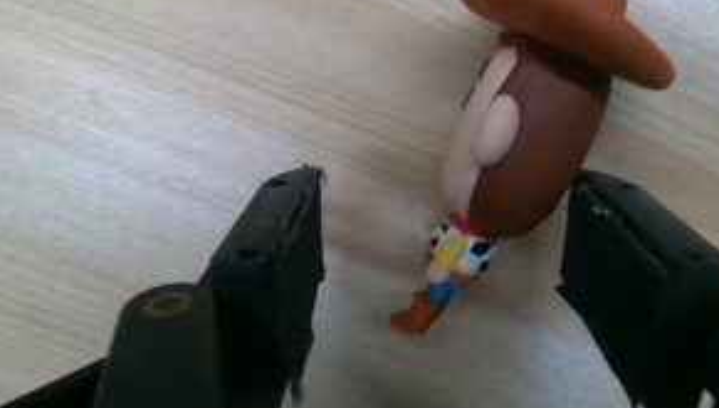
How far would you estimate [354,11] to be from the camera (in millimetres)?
109

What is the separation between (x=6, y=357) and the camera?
13.5cm

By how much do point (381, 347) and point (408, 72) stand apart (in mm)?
61

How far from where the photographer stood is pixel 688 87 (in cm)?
10.3

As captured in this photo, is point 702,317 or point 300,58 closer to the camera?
point 702,317

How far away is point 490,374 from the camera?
120 millimetres

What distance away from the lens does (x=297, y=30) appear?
0.112 metres

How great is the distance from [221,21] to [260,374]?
7.4 centimetres

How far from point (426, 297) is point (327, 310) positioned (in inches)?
1.05

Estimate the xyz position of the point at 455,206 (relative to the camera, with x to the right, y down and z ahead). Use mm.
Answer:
(17, 0, 94)

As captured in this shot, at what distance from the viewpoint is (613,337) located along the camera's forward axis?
0.078 m

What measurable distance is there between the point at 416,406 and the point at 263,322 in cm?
6.7

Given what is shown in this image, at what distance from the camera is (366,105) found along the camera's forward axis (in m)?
0.113

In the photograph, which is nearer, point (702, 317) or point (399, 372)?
point (702, 317)

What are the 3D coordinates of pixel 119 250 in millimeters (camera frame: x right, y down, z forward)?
(-54, 11, 126)

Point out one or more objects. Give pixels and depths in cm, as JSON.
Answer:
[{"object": "small cowboy figurine", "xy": [532, 127], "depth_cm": 8.3}]

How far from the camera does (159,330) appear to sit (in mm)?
63

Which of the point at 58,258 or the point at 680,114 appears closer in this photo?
the point at 680,114
